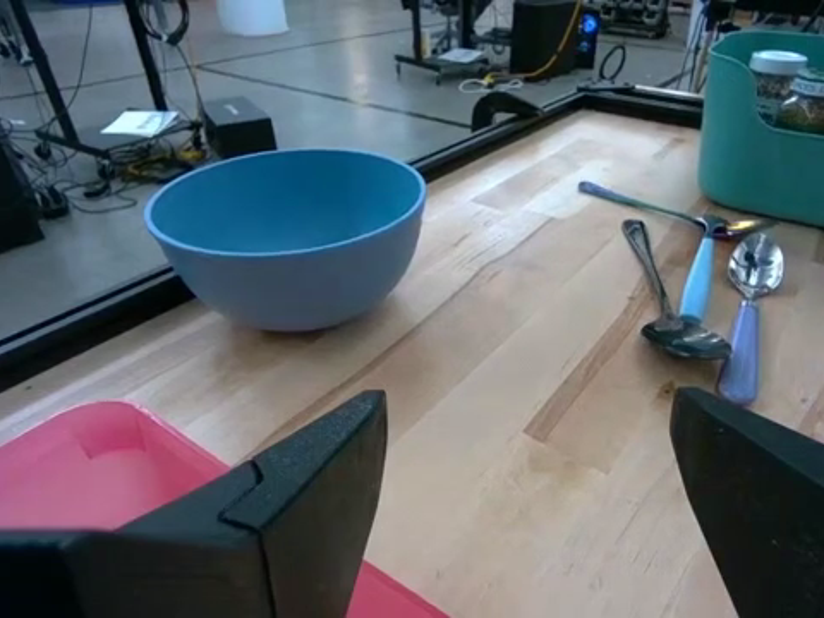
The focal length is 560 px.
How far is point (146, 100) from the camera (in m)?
3.58
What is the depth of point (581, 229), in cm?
43.9
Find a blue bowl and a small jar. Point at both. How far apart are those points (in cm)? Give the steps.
Blue bowl: at (284, 225), depth: about 37.4 cm
Small jar: at (814, 112), depth: about 42.3 cm
Gap across the image: about 40.0 cm
Depth gap = 42.3 - 37.4 = 4.9 cm
Distance = sqrt(gap across the image^2 + depth gap^2) = sqrt(40.0^2 + 4.9^2) = 40.3 cm
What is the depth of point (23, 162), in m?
2.75
